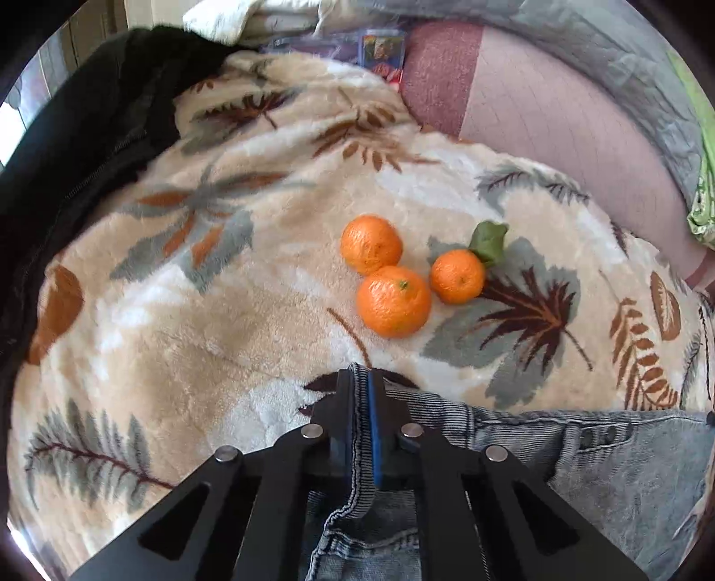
Question: If you measured from the camera, would the spot at 422,218 or the spot at 328,354 be closer?
Answer: the spot at 328,354

Question: Guess how far the spot at 334,427 is from the lens.
Answer: 8.5 cm

Question: Along the viewing direction, how far away is the spot at 143,352?
Answer: 10.7 cm

Question: At what distance from the camera does the spot at 170,327 appear?
Answer: 11.5 cm

Question: What's the as-the-crow-flies distance from the spot at 334,427 to the spot at 170,327?
Answer: 9.6 cm

